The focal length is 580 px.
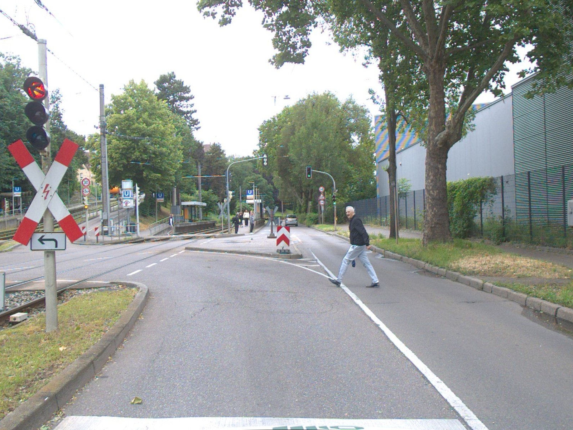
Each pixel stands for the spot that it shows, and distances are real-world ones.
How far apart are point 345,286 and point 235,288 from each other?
2.47 metres

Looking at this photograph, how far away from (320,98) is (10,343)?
7106 centimetres

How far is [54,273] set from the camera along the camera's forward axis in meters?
16.6

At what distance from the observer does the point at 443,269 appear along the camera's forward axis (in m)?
15.8

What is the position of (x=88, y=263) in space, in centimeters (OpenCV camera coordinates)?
(-691, 161, 2026)

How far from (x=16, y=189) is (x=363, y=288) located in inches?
2460

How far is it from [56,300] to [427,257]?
10.9 metres

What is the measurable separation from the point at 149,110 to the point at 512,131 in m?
39.5

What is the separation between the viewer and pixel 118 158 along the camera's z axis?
2215 inches

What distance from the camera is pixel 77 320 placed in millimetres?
7728

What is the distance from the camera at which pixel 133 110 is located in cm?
5919

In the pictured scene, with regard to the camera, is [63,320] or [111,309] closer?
[63,320]

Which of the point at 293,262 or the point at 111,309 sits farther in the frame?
the point at 293,262

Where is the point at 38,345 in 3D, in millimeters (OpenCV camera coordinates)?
(-2753, 1383, 6424)

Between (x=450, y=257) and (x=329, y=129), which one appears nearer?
(x=450, y=257)

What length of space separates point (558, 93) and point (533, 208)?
21.3ft

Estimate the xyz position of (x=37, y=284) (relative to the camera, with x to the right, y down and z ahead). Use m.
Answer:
(-5.79, 1.54, 13.45)

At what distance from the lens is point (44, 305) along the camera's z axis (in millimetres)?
11071

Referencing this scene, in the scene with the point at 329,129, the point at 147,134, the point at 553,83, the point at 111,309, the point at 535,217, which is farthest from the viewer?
the point at 329,129

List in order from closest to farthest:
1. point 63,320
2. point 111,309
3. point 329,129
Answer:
1. point 63,320
2. point 111,309
3. point 329,129

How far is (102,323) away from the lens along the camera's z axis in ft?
24.3

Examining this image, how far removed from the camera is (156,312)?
904 cm

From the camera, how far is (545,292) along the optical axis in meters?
10.2
